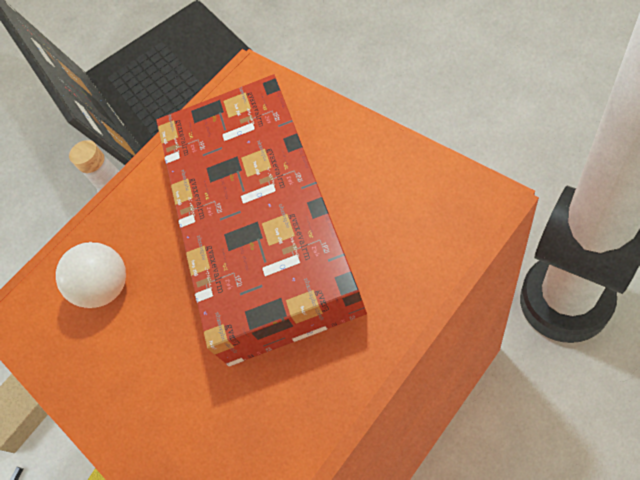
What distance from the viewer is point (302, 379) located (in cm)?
34.0

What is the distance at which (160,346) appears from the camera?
1.209ft

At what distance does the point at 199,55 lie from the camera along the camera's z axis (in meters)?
0.95

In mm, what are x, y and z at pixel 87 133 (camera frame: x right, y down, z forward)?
(-263, -121, 651)

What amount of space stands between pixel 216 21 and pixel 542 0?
528 millimetres

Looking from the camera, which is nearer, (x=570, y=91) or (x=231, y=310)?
(x=231, y=310)

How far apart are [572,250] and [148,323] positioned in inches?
13.99

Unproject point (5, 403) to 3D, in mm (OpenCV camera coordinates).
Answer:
(-384, 199, 701)

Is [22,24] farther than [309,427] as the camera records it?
Yes

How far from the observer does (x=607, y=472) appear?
0.57 metres

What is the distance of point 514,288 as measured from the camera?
1.594 ft

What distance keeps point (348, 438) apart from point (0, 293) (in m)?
0.27

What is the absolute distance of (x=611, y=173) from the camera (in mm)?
406

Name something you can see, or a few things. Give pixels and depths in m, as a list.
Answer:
- box (254, 224): 0.352 m

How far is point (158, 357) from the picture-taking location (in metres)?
0.36

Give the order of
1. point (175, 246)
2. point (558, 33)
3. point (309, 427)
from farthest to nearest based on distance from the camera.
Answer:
point (558, 33) > point (175, 246) > point (309, 427)

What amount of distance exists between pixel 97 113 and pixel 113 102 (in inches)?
6.97

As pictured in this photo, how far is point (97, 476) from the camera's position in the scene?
2.083 feet
